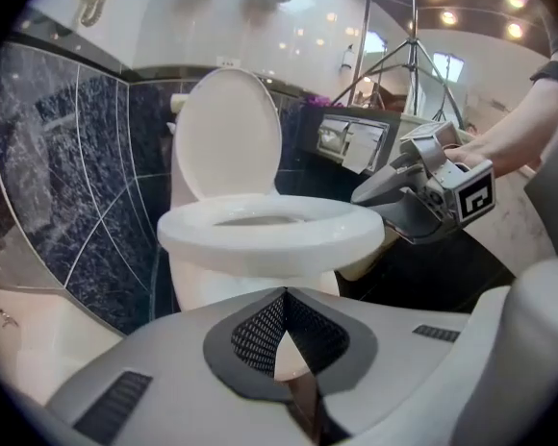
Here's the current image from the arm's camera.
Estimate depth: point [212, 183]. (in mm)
It's 444 millimeters away.
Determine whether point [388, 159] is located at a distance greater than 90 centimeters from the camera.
no
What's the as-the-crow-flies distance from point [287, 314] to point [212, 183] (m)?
~0.456 meters
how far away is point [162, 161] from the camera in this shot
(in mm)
Somewhere near 522 millimeters.
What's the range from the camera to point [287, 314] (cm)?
10.2 centimeters, roughly.
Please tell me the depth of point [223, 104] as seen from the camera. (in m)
0.363 meters from the camera.
